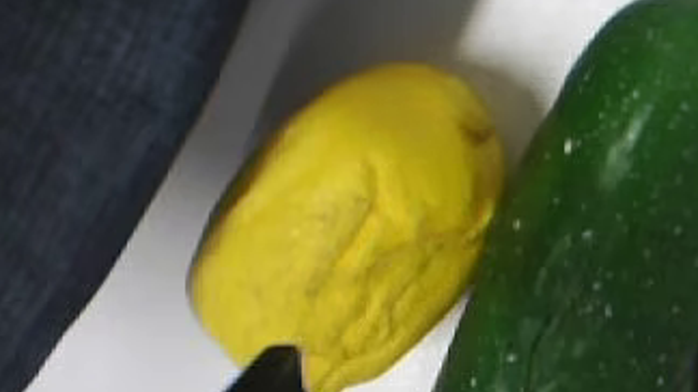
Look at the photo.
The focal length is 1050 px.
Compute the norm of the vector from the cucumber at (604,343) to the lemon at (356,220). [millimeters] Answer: Approximately 48 millimeters
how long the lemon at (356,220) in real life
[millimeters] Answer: Approximately 68 millimeters
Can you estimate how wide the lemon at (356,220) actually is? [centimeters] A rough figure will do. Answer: Approximately 5 centimeters
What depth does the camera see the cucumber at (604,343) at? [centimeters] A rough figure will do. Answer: Approximately 18 centimeters
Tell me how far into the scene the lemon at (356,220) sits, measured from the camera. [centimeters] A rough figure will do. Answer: Approximately 18 centimeters
